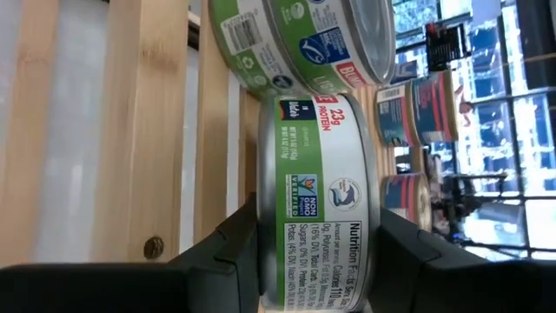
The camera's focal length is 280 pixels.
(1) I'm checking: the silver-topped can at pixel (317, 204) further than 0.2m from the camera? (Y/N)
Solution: N.
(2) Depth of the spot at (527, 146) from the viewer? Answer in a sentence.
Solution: In this image, the depth of the spot at (527, 146) is roughly 3.154m.
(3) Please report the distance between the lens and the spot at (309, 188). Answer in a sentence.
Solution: The distance between the camera and the spot at (309, 188) comes out to 0.078m.
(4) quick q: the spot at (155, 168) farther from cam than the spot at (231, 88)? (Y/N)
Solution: N.
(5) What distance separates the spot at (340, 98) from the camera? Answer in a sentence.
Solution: The photo places the spot at (340, 98) at a depth of 0.095m.
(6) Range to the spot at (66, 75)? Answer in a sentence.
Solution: The spot at (66, 75) has a depth from the camera of 0.220m.
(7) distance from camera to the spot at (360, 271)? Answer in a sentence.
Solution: The spot at (360, 271) has a depth from the camera of 0.080m.
